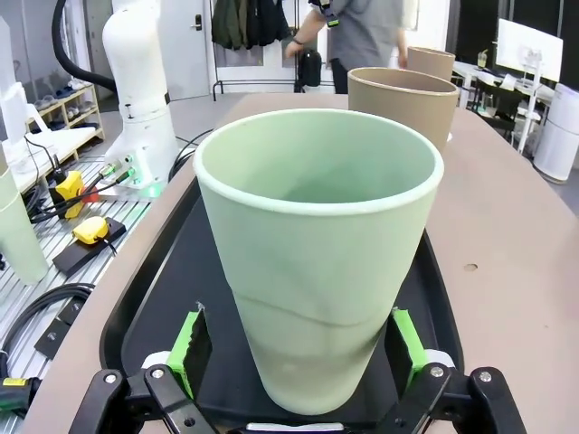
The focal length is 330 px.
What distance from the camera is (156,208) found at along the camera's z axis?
1.205 feet

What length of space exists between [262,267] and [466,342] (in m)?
0.204

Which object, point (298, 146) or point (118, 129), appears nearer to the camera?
point (298, 146)

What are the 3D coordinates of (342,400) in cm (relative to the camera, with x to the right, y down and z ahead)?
(3.1, 10.6, 17.9)

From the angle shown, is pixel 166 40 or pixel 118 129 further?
pixel 166 40

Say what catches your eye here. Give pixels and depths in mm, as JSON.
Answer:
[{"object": "brown cup", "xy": [403, 104], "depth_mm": 192}, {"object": "mint cup", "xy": [316, 262], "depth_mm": 95}]

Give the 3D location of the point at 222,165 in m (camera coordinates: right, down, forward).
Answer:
(-0.026, -0.023, 0.121)

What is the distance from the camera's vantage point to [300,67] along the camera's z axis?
11.309 feet

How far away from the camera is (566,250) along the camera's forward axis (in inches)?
11.70

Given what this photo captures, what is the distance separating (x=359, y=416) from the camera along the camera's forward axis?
180mm

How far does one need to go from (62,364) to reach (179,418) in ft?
0.674

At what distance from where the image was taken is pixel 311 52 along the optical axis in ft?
10.993

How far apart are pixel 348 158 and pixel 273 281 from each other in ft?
0.229

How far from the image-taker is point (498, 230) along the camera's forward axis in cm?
33.0

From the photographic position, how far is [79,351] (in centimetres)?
21.1

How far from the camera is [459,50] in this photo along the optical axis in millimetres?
3380

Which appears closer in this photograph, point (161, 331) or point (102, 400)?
point (102, 400)

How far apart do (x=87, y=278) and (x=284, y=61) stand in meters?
3.791
